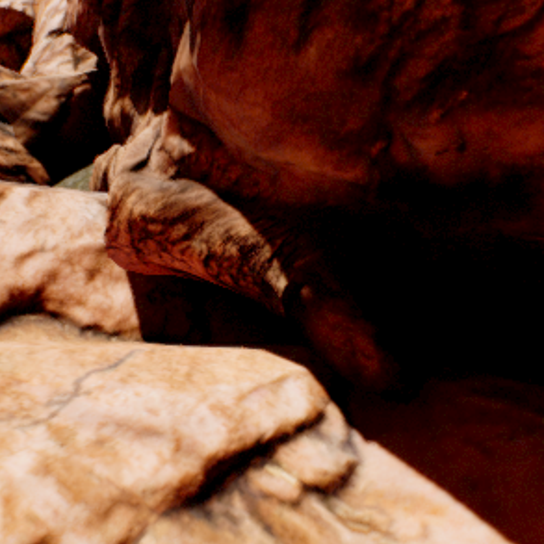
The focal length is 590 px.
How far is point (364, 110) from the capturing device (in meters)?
6.92

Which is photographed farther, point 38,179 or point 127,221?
point 38,179

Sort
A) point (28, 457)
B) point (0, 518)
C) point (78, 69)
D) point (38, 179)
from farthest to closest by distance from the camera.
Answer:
point (78, 69), point (38, 179), point (28, 457), point (0, 518)

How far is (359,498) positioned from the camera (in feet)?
22.5

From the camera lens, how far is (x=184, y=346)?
981cm

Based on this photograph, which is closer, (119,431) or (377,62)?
(377,62)

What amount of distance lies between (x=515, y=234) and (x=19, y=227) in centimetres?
1009

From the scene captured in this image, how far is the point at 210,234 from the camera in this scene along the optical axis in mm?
9171

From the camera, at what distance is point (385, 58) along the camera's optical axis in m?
6.29

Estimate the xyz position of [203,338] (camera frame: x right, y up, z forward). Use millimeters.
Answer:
(-1284, -1204, 10959)

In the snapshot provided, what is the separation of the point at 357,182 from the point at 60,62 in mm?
21850

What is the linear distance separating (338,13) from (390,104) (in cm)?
112

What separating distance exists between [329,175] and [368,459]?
3.56 metres

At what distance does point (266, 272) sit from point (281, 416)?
2.01 meters

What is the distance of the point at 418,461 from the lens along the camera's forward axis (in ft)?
22.4

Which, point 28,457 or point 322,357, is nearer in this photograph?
point 28,457

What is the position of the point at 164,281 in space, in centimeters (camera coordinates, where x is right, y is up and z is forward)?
(-214, -16, 1165)

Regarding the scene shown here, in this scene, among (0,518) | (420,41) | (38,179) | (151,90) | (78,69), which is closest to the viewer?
(420,41)

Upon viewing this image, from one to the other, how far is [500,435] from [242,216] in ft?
15.3

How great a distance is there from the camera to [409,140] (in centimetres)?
669

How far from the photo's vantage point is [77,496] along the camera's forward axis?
6.47 meters

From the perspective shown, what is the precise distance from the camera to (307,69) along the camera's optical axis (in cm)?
686

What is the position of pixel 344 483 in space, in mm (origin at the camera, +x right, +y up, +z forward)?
(818, -2416, 6995)
